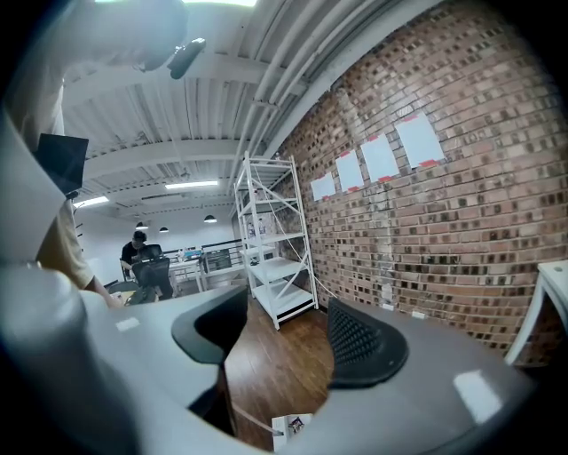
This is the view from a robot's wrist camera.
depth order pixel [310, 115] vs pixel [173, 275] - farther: pixel [173, 275]
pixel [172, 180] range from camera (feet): 10.2
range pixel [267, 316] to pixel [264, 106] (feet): 8.4
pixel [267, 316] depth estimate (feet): 5.0
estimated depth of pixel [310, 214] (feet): 4.9
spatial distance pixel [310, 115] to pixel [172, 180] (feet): 13.0
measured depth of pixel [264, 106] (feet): 4.1
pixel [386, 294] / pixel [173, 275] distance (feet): 12.1
